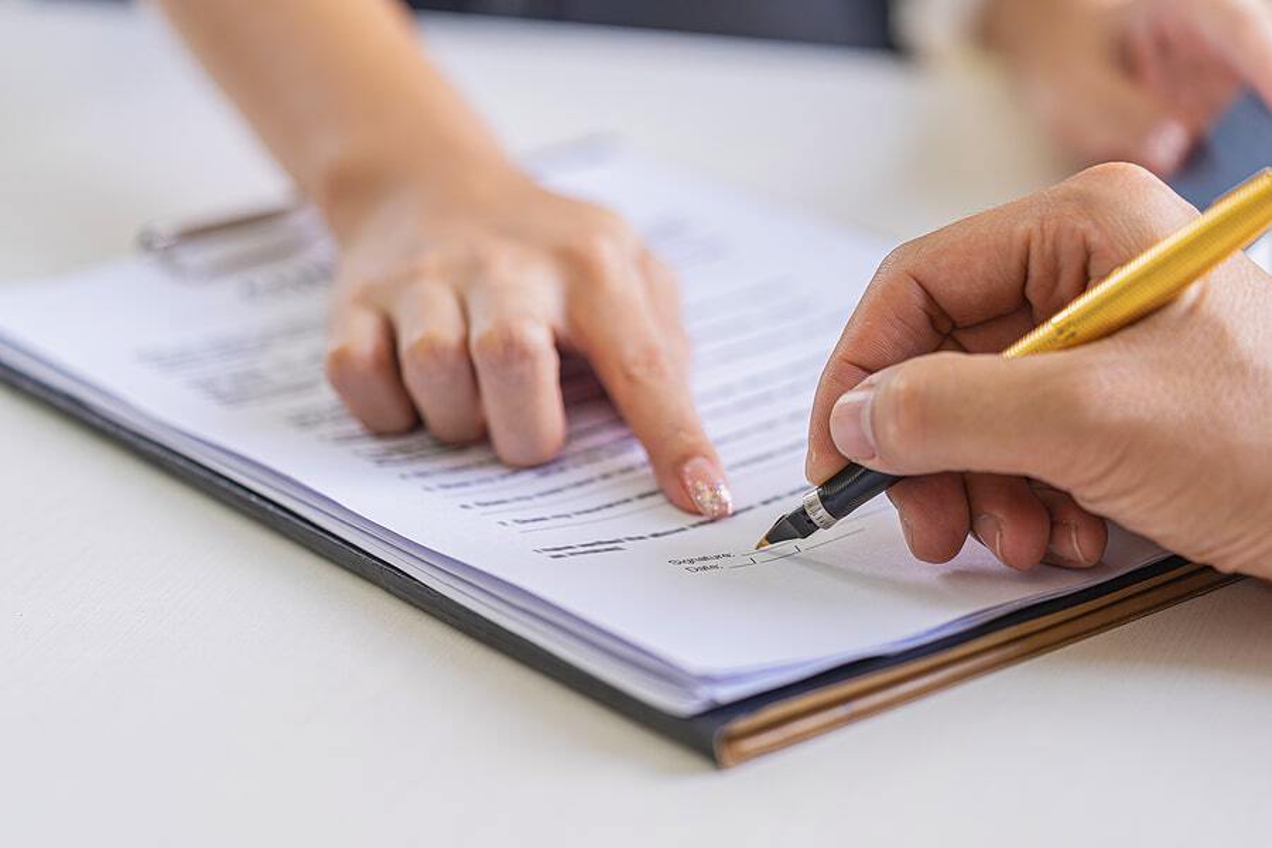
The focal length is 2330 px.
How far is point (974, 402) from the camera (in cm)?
51.3
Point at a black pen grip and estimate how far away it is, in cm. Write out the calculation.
Pixel: (852, 489)
Opposite edges: (821, 502), (898, 477)
Apparent size = √((898 - 821)² + (502 - 477)²) = 81 px
Actual size ≈ 1.9 cm
Depth = focal length · actual size / apparent size = 2330 · 1.9 / 81 = 54.7 cm
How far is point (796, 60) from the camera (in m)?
1.018
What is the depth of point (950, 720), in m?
0.518
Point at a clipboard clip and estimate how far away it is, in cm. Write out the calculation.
Pixel: (235, 242)
Opposite edges: (142, 252), (325, 229)
Apparent size = √((325 - 142)² + (252 - 229)²) = 184 px
Actual size ≈ 6.2 cm
Depth = focal length · actual size / apparent size = 2330 · 6.2 / 184 = 78.5 cm
